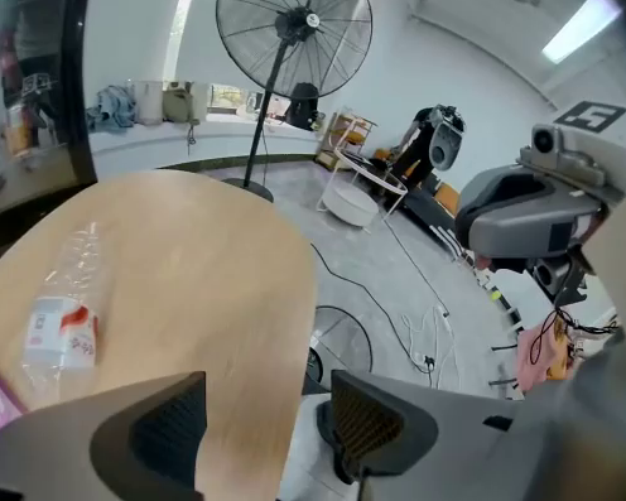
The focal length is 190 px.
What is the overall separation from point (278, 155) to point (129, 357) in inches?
82.55

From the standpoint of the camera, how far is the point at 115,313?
0.131 meters

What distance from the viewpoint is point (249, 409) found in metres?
0.139

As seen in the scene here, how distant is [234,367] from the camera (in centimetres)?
16.2

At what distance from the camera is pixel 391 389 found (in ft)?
0.201

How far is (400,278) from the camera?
1.364 metres

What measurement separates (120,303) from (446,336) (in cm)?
163.3

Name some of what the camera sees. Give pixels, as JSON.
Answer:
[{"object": "pedestal fan", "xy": [293, 32]}]

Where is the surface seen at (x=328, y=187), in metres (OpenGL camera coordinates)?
(0.130, 0.494, -1.498)

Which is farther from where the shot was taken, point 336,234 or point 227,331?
point 336,234

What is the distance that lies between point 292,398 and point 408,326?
1091 millimetres

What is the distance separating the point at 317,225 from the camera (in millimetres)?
1349

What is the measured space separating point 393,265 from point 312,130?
170.0 cm

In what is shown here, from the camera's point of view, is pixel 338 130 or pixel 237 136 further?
pixel 338 130

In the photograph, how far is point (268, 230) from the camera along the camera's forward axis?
34.7 centimetres

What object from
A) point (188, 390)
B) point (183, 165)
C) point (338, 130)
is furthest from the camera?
point (338, 130)

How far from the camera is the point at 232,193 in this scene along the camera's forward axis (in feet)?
1.265

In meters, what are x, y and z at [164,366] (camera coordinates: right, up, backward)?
(-0.142, -0.112, -0.127)
